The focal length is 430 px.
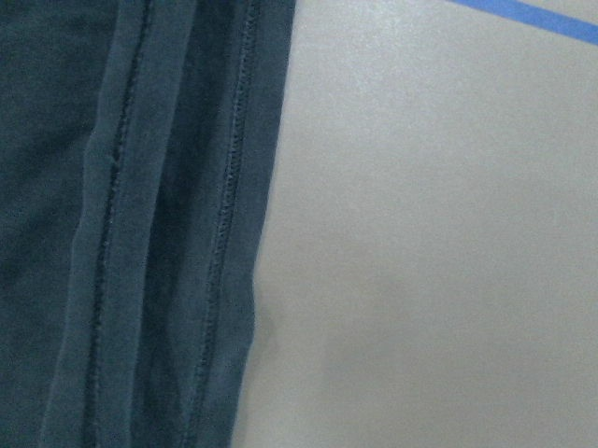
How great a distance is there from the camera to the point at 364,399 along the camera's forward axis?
18.6cm

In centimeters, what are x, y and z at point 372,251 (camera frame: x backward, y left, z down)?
(-19.1, -3.2, 1.3)

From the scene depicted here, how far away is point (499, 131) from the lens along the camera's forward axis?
0.203 meters

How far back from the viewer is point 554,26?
0.210 m

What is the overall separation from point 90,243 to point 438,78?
0.165 m

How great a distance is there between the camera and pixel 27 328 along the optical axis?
0.533 feet

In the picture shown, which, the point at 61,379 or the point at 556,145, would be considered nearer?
the point at 61,379

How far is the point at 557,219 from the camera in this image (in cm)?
20.5

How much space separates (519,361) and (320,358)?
3.68 inches

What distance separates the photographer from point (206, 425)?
174 mm

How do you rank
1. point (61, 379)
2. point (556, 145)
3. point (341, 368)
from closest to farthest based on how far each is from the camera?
point (61, 379)
point (341, 368)
point (556, 145)

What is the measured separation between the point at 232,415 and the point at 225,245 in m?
0.069

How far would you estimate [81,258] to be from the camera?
16.2cm

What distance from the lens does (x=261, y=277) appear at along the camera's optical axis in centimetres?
18.3

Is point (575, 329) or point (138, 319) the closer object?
point (138, 319)

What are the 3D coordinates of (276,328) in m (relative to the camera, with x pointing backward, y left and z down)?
(-0.183, 0.010, 0.045)

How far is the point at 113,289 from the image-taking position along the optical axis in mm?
163

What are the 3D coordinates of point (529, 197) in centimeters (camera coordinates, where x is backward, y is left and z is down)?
(-20.3, -10.8, -1.2)

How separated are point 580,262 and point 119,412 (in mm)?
213

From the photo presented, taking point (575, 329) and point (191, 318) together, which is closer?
point (191, 318)

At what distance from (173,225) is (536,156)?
0.169 m

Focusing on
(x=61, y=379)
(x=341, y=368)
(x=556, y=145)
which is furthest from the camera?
(x=556, y=145)

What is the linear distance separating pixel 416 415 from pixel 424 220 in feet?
0.283
